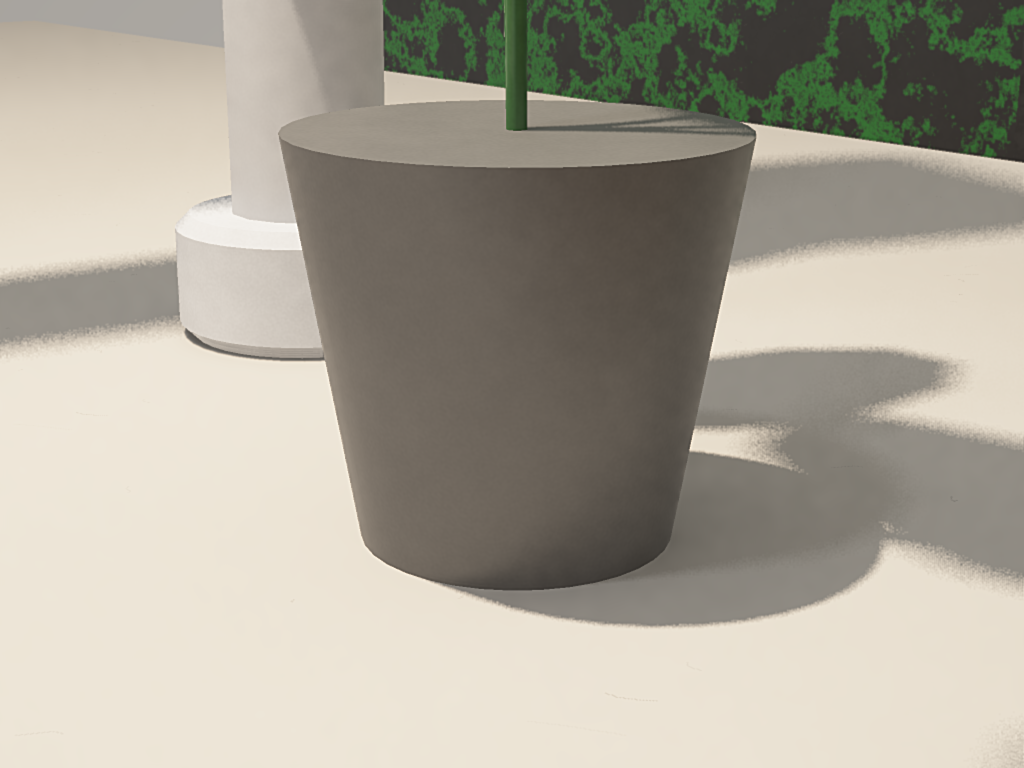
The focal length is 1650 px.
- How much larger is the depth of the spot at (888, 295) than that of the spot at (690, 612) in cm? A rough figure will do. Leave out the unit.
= 23
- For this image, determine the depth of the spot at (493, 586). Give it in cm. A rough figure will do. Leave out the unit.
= 30
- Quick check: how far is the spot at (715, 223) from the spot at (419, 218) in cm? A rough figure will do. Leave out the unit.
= 5
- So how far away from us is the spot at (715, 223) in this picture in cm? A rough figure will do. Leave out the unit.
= 29
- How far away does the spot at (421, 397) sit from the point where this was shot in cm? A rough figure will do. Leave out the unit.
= 29
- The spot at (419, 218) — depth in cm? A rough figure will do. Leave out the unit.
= 27
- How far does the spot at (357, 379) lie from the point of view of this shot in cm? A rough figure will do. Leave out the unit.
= 30
